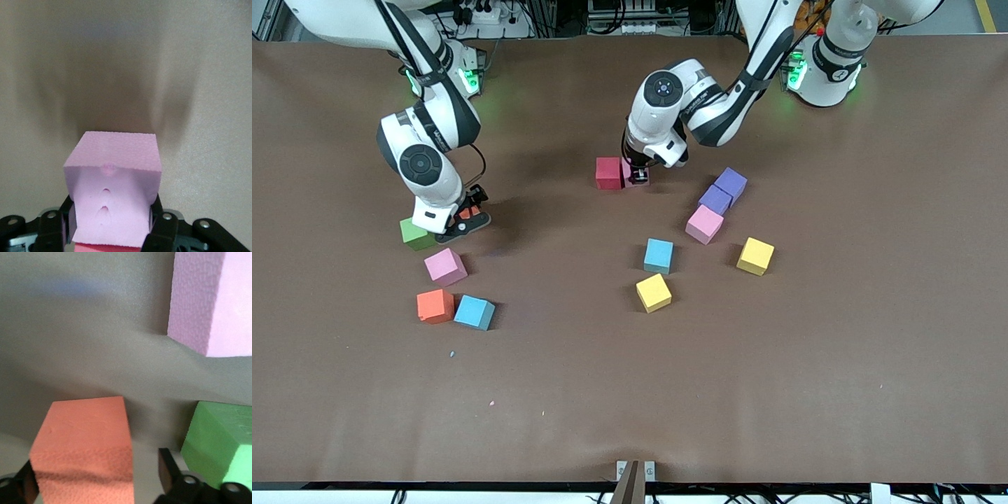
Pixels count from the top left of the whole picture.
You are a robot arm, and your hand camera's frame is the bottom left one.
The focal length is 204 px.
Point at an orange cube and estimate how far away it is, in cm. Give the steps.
Location: (85, 446)
Edges: (29, 454), (132, 450)
Span in the image = sqrt((132 - 29)^2 + (454 - 450)^2) = 103 px
Physical span: about 5.7 cm
Distance from the camera = focal length * physical span / span in the image = 204 * 5.7 / 103 = 11.3 cm
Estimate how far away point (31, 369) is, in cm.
15.6
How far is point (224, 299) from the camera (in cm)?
9.4
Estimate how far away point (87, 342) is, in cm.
15.2
